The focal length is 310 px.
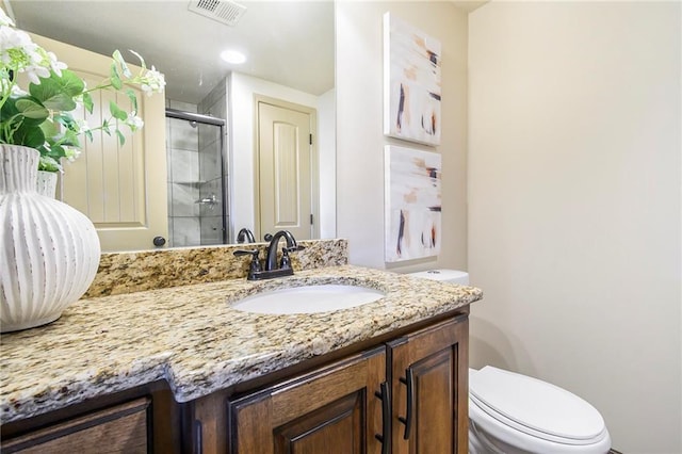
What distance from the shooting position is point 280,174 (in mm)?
1165

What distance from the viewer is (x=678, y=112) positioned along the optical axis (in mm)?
1167

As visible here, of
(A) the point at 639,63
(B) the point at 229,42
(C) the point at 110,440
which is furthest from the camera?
(A) the point at 639,63

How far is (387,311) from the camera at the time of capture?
0.63 metres

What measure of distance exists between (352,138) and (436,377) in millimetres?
946

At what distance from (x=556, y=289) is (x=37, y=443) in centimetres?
179

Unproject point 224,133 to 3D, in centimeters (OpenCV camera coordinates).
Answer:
(-39, -31, 102)

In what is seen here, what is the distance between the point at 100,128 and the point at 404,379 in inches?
36.3

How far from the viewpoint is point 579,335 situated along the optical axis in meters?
1.41

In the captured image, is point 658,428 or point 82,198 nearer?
point 82,198

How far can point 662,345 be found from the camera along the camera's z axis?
121 cm

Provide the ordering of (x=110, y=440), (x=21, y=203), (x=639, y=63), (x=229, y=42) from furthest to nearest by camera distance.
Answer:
(x=639, y=63) > (x=229, y=42) > (x=21, y=203) > (x=110, y=440)

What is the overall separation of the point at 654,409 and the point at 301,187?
5.48 ft

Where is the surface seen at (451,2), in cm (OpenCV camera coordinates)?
(60, -123, 169)

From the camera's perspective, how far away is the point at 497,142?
1.68m

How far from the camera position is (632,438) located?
1.28 m

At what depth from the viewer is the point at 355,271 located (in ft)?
3.69

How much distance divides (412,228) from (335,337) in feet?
3.39

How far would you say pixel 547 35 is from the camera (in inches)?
58.7

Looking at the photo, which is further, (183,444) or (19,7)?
(19,7)

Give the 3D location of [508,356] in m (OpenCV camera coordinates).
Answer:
(0.90, 0.69, 1.64)

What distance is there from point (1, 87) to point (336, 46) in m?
1.05

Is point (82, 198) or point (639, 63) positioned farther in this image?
point (639, 63)
